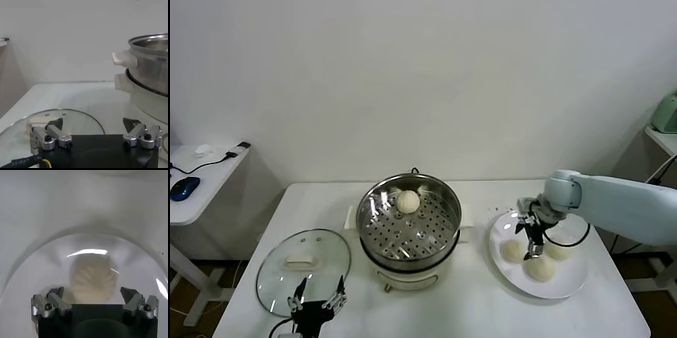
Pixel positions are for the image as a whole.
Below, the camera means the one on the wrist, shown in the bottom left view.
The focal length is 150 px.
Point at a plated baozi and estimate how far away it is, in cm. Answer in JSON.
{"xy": [92, 281], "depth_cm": 27.8}
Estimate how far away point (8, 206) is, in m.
0.277
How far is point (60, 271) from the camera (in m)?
0.269
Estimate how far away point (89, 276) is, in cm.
27.7
